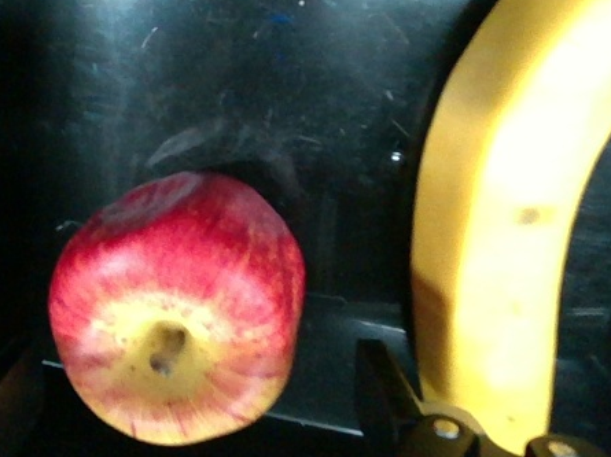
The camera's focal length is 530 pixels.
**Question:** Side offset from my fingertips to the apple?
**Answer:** 0.2 centimetres left

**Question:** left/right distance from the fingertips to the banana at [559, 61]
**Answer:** 8.6 centimetres right

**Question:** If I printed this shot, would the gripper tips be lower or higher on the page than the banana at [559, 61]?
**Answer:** Lower

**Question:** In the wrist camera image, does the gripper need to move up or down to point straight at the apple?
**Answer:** Up

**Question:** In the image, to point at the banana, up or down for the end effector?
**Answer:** Up

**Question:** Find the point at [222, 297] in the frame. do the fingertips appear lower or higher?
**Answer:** Lower

